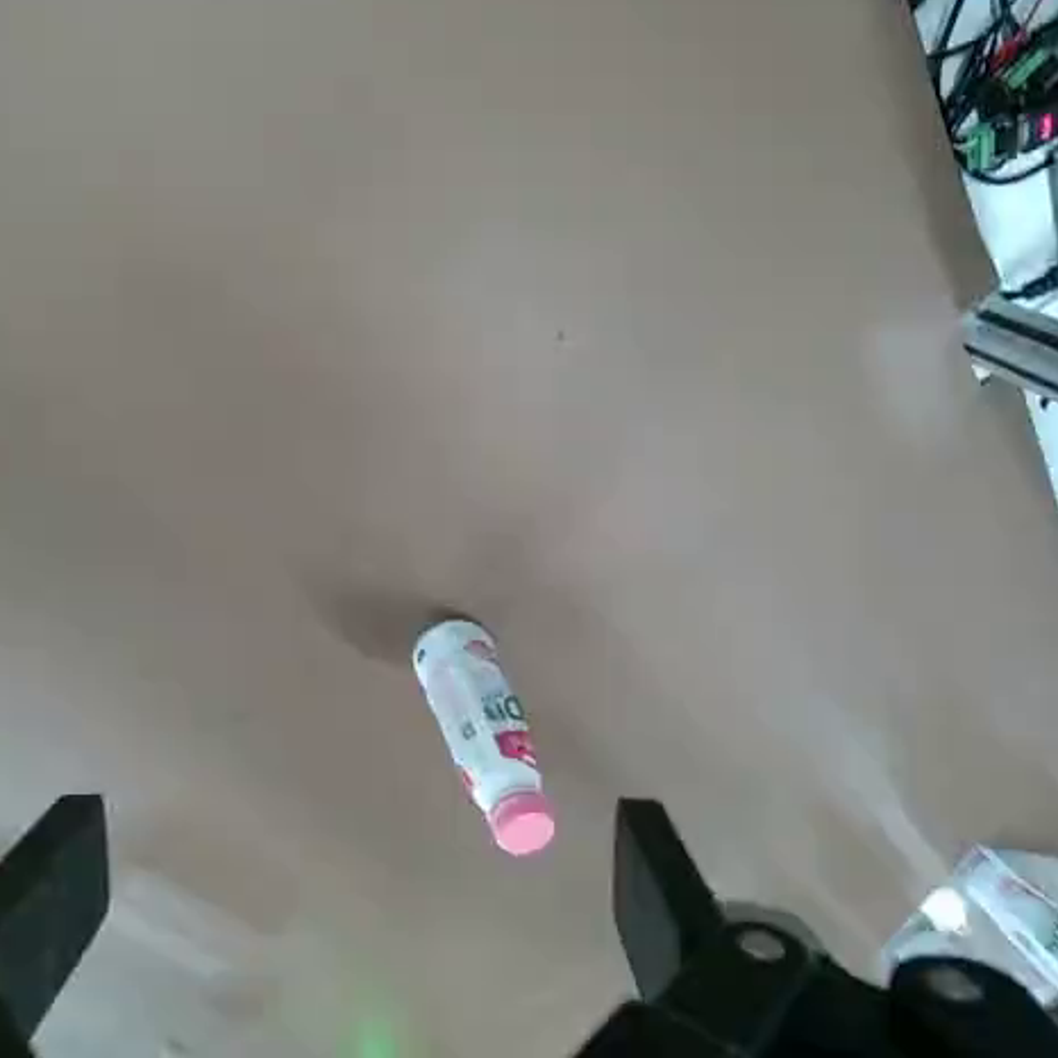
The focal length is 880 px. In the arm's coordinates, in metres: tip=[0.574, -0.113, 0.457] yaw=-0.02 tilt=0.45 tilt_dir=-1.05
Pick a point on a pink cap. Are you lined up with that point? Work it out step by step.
Pink cap: pixel (523, 820)
Going straight down, the gripper lands at: (228, 256)
Offset right in the image ≈ 0.142 m
Offset up in the image ≈ -0.325 m
Image right, in the arm's axes = (cos(yaw), sin(yaw)) = (cos(-0.02), sin(-0.02)) = (1.000, -0.020)
Image up, in the arm's axes = (-sin(yaw), cos(yaw)) = (0.020, 1.000)
Move = offset right × image right + offset up × image up = 0.142 × (1.000, -0.020) + (-0.325) × (0.020, 1.000) = (0.135, -0.328) m
Goal = tip + move = (0.574, -0.113) + (0.135, -0.328) = (0.709, -0.441) m
Distance to move = √(0.135² + (-0.328)²) = 0.355 m
Lined up (within 0.02 m)? 0.355 ≥ 0.02, so no
